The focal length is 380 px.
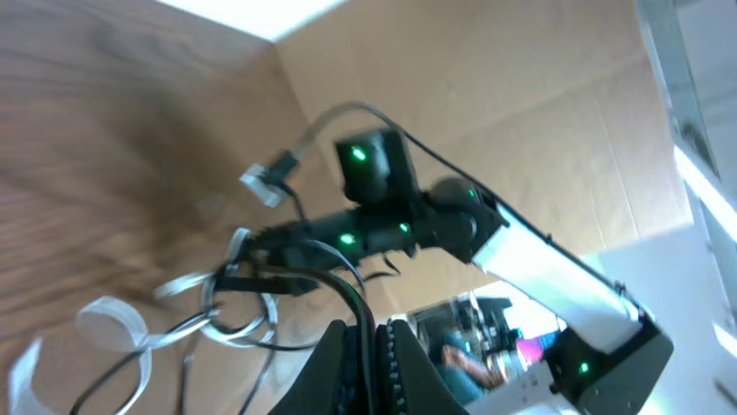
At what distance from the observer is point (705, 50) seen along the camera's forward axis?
8.039ft

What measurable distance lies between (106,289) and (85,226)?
0.062 meters

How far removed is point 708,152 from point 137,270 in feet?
11.442

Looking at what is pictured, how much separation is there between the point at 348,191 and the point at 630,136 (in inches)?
31.25

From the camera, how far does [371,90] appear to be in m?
0.930

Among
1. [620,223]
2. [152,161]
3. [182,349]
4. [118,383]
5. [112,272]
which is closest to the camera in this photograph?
[118,383]

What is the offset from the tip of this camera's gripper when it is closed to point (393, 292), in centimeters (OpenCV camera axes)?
(6.5, 20.9, 98.5)

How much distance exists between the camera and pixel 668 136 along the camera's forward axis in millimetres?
836

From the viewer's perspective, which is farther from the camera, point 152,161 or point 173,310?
point 152,161

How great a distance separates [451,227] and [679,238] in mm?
3634

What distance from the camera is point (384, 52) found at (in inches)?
35.36

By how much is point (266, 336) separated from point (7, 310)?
0.299 metres

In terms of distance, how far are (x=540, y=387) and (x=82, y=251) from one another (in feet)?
1.590

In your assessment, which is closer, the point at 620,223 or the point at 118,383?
the point at 118,383

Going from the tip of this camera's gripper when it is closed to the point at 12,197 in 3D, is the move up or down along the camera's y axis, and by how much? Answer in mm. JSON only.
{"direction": "up", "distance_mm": 42}

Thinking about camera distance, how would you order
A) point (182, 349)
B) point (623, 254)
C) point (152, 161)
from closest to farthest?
point (182, 349) < point (152, 161) < point (623, 254)

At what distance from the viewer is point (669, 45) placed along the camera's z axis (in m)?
2.592

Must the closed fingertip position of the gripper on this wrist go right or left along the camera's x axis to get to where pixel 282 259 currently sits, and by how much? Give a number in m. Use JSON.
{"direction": "left", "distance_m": 0.080}

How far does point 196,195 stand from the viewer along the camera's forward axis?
1.621ft

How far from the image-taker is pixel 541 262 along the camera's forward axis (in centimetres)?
35.1

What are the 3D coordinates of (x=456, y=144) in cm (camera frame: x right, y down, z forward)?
(21.2, -15.7, 92.9)

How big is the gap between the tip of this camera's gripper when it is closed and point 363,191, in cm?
27.2

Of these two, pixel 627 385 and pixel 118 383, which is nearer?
pixel 118 383

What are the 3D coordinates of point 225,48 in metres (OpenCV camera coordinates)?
(-0.280, -0.305, 0.713)

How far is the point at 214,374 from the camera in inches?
16.39

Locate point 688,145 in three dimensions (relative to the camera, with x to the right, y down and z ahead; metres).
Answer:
(2.365, -0.464, 2.761)

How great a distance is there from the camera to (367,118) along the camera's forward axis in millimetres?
950
